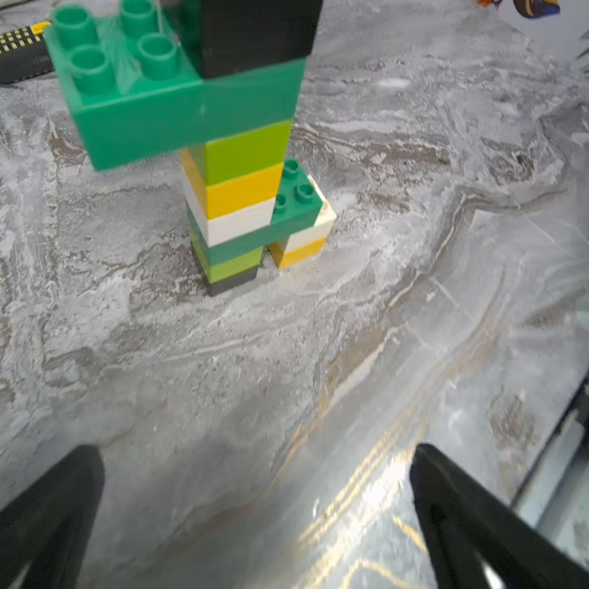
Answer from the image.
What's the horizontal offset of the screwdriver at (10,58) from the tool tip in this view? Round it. Left 18 centimetres
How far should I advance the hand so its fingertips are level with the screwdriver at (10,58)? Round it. About 22 centimetres
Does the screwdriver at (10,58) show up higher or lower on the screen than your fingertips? Higher
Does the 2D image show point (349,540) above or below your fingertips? Below
